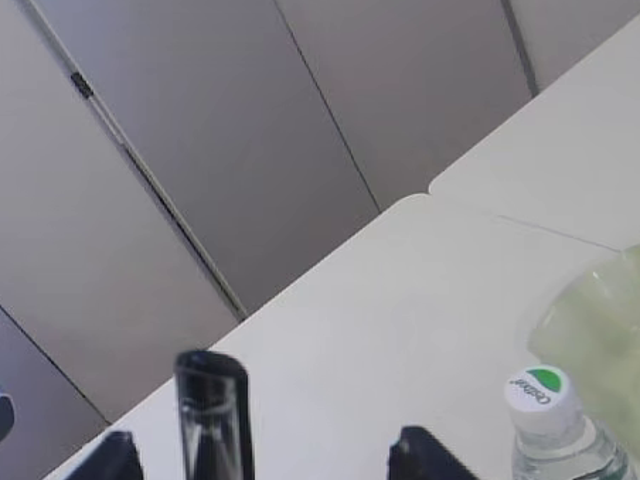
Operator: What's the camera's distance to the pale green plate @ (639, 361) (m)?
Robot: 0.543 m
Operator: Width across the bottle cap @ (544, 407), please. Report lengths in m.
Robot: 0.031 m
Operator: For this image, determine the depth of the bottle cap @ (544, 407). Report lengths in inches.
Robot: 13.1 in
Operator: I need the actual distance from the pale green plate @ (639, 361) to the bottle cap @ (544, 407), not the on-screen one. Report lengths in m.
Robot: 0.263 m
